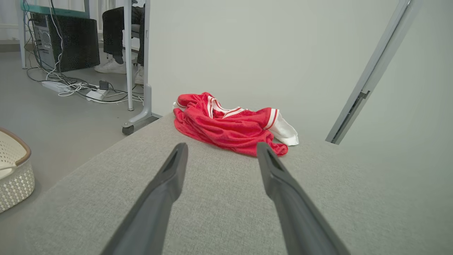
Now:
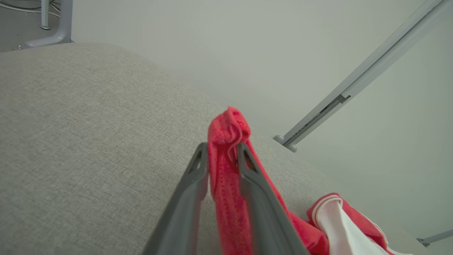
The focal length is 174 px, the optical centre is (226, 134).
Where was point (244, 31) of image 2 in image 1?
[268, 71]
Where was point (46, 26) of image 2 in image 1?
[131, 108]
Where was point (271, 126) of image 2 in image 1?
[311, 133]
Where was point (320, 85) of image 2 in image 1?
[341, 90]
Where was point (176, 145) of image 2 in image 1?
hidden
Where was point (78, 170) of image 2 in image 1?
[221, 149]
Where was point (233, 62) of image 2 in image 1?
[265, 94]
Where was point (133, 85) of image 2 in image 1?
hidden
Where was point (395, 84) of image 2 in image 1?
[406, 69]
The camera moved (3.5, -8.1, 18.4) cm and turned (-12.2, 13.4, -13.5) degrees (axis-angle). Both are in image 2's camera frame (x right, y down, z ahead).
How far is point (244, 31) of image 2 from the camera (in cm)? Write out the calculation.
Match in image 1: (268, 71)
Lens distortion: small
Without the rotation = (268, 71) rotated by (12.2, -13.4, 13.5) degrees = (248, 37)
Parallax in y = 37 − 31 = 6 px, too small to triangulate
Estimated depth ≈ 55.7 cm
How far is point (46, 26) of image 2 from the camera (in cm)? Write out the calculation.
Match in image 1: (131, 108)
Lens distortion: too large to triangulate
Estimated depth ≈ 76.8 cm
